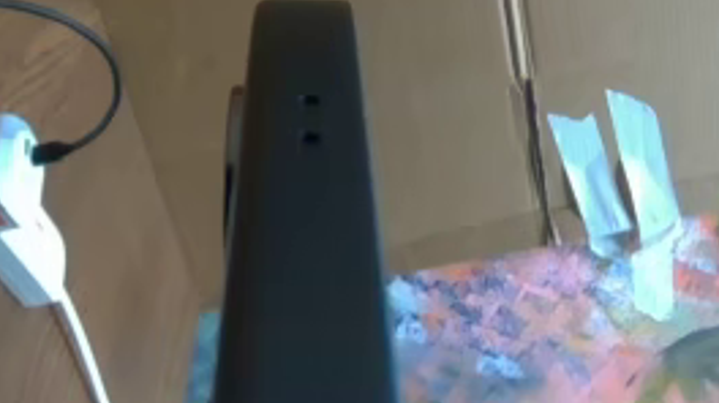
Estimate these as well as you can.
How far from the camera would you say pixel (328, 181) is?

9.4 centimeters

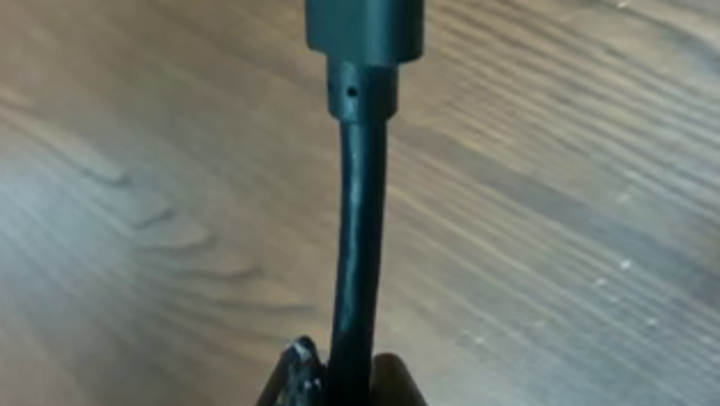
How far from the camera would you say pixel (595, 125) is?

25.4 centimeters

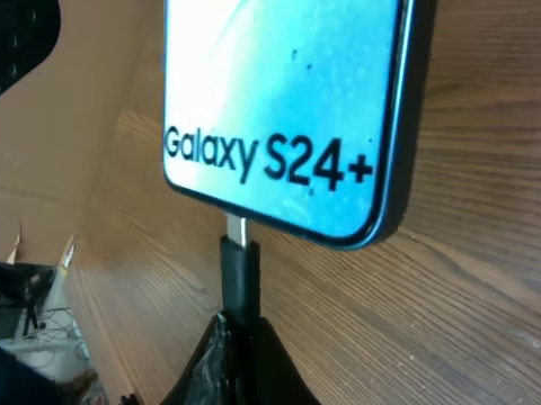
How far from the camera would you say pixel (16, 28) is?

14.9 centimeters

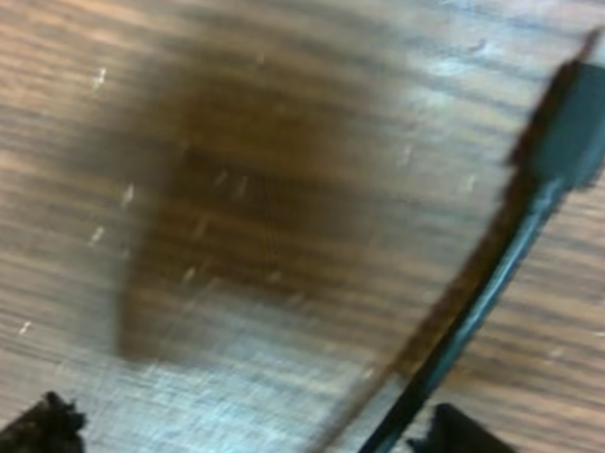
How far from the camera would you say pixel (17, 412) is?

11.5 centimeters

